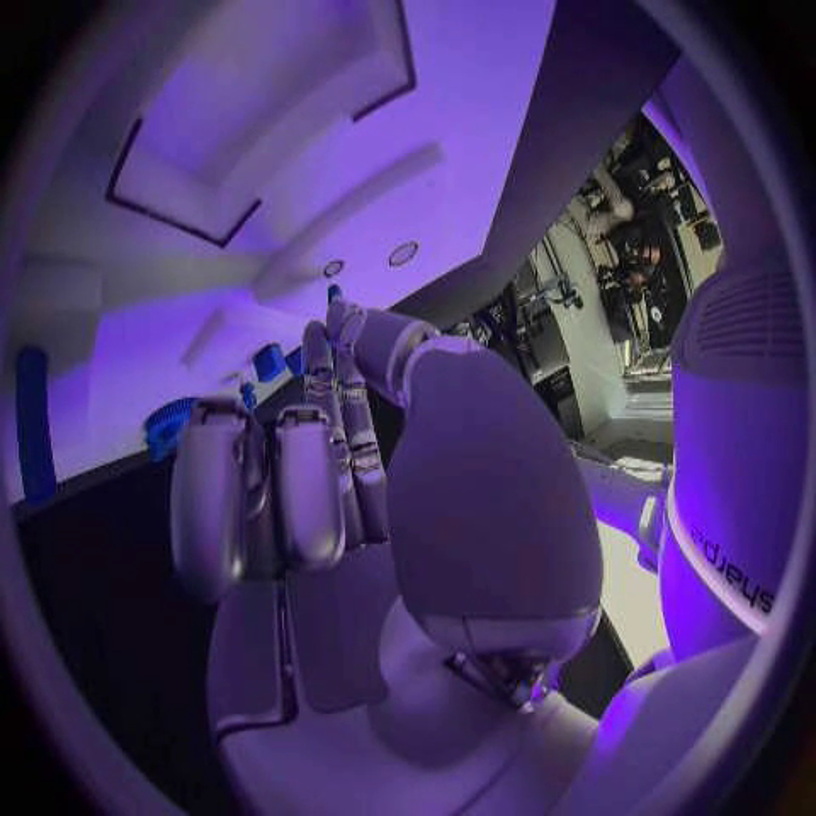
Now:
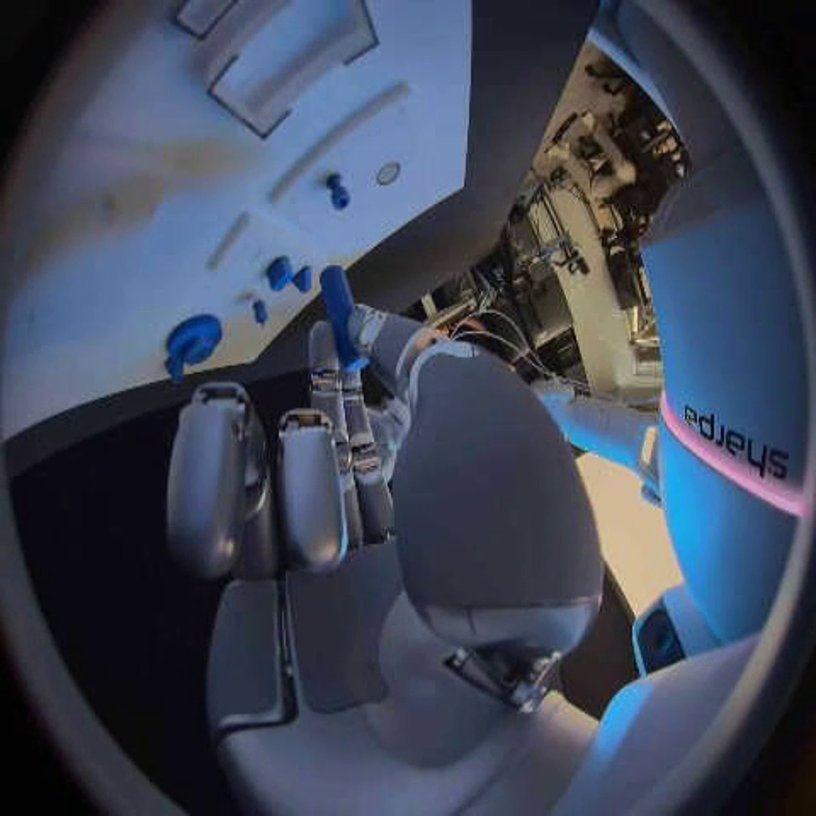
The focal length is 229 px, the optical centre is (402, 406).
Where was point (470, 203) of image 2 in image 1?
[483, 265]
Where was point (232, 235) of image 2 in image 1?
[206, 332]
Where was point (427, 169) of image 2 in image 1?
[446, 242]
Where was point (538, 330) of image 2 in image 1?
[534, 368]
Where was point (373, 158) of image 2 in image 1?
[385, 239]
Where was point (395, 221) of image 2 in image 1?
[402, 292]
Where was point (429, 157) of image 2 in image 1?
[450, 230]
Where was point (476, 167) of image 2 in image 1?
[497, 235]
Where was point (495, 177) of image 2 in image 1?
[513, 242]
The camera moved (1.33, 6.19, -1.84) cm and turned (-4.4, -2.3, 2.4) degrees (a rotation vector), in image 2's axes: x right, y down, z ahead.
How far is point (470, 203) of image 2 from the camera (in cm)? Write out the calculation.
Match in image 1: (483, 265)
Lens distortion: too large to triangulate
Depth by eye ≈ 27.7 cm
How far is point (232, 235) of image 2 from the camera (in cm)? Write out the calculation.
Match in image 1: (206, 332)
Lens distortion: too large to triangulate
Depth by eye ≈ 12.1 cm
